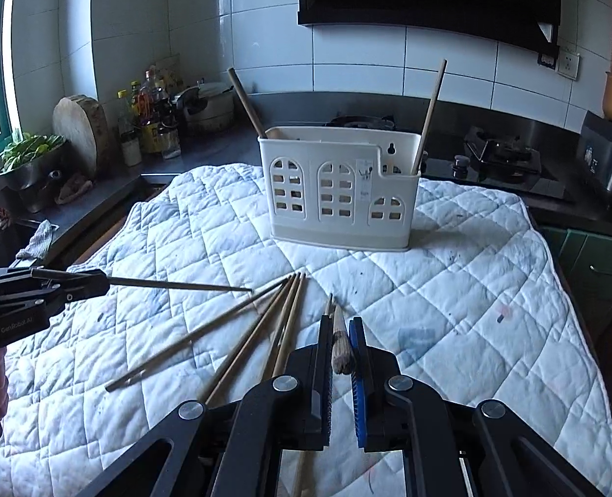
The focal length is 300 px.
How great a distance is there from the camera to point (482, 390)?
218mm

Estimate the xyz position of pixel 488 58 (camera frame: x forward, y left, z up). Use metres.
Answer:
(0.759, -0.617, 0.677)

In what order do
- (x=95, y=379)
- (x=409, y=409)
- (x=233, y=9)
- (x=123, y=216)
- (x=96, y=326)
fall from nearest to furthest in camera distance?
1. (x=409, y=409)
2. (x=95, y=379)
3. (x=96, y=326)
4. (x=123, y=216)
5. (x=233, y=9)

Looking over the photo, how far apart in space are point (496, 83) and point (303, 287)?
103.1 cm

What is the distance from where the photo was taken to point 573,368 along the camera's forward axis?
0.666ft

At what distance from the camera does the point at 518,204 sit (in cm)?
47.2

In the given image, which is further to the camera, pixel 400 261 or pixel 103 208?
pixel 103 208

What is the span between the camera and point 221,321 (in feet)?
1.022

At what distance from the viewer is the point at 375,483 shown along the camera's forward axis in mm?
169

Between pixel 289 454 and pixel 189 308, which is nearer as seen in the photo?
pixel 289 454

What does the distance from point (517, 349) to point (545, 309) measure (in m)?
0.083

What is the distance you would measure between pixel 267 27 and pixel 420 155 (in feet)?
3.225

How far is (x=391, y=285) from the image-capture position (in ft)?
1.120

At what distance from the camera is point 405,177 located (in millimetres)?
328

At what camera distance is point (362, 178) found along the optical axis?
0.339 meters

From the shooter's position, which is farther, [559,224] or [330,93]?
[330,93]

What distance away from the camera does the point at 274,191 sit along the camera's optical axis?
387 millimetres

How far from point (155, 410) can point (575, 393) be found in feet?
1.331

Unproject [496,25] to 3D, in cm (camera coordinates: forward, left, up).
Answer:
(63.0, -59.4, 73.5)

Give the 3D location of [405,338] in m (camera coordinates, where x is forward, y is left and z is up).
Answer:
(0.278, -0.097, -0.090)

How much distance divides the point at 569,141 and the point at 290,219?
1149 mm

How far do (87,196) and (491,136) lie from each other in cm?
125.6

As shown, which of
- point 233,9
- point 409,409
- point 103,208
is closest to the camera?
point 409,409
